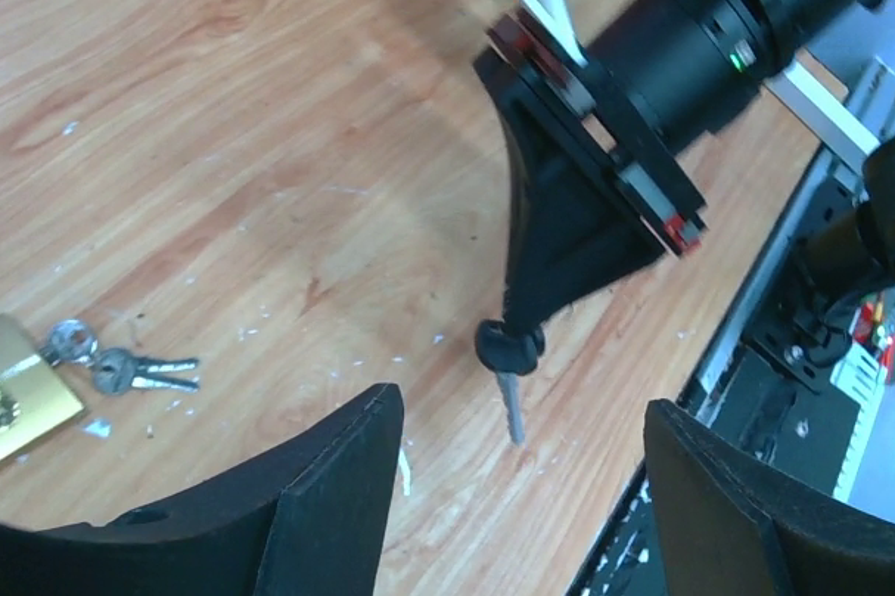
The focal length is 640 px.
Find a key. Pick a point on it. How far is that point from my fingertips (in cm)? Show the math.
Where the fingertips would meet: pixel (521, 404), depth ≈ 14.9 cm
Key: pixel (72, 347), depth ≈ 28.1 cm
Forward = object depth − fingertip depth = 28.1 − 14.9 = 13.2 cm
Right of the fingertips ≈ -20.1 cm
Down from the fingertips ≈ -0.9 cm
Distance = √(forward² + right² + down²) = √(13.2² + (-20.1)² + (-0.9)²) = 24.1 cm
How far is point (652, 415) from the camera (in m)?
0.136
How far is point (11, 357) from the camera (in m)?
0.265
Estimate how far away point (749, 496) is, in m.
0.085
